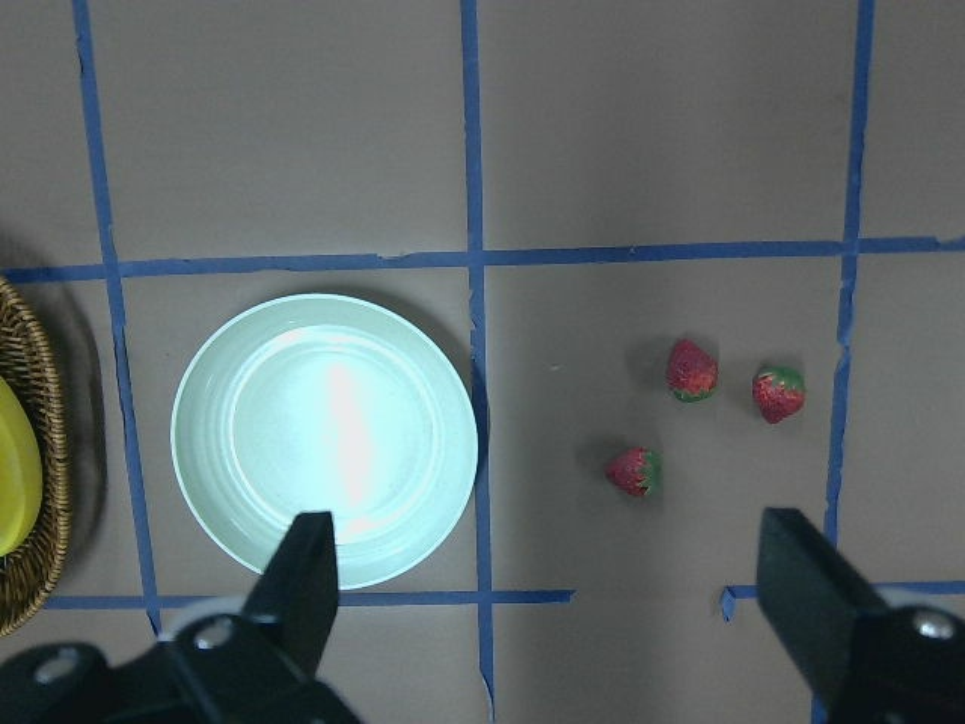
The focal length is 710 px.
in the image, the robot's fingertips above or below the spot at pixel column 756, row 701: above
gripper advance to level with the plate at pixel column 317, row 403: 297 millimetres
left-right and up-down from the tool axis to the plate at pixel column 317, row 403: left 135 millimetres; down 53 millimetres
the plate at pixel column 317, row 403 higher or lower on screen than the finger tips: higher
